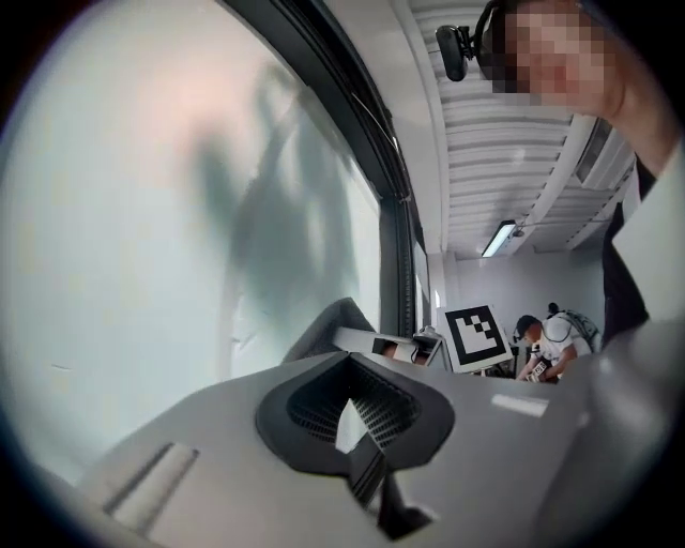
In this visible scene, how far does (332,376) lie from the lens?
0.277ft

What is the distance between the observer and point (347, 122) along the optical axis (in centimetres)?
30.6

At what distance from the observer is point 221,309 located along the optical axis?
0.375 ft

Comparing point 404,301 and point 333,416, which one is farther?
point 404,301

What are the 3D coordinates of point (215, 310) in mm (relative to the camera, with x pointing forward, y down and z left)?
(111, 32, 106)

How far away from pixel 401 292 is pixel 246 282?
401mm

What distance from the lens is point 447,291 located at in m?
2.875

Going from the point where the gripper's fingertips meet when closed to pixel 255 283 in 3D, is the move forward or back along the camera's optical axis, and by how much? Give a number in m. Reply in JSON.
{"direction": "forward", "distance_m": 0.036}

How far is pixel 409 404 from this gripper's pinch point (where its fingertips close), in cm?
5.8

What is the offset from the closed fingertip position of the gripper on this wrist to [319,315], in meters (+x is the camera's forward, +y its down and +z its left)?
(0.115, 0.009, 0.044)

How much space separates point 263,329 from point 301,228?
0.436ft

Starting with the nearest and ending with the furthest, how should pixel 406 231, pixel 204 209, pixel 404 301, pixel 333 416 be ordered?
1. pixel 333 416
2. pixel 204 209
3. pixel 404 301
4. pixel 406 231

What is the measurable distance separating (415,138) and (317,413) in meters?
1.599

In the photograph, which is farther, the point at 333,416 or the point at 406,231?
the point at 406,231

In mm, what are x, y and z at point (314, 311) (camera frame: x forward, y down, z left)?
(216, 55, 42)

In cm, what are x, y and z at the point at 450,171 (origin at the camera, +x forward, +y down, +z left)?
(143.9, -111.9, -117.7)

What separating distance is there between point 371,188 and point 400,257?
250 millimetres

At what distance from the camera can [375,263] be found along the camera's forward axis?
456 mm

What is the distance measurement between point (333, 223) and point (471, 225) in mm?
2929

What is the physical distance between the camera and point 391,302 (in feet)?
1.460

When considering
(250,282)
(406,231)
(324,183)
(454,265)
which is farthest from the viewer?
(454,265)

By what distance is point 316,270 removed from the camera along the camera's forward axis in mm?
229

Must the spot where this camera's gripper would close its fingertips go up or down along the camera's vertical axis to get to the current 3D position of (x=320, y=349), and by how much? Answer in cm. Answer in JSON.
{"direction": "down", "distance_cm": 3.3}

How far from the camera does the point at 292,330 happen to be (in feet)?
0.594

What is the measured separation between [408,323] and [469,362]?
1.038 feet

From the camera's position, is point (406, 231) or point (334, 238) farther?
point (406, 231)

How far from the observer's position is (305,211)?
217 millimetres
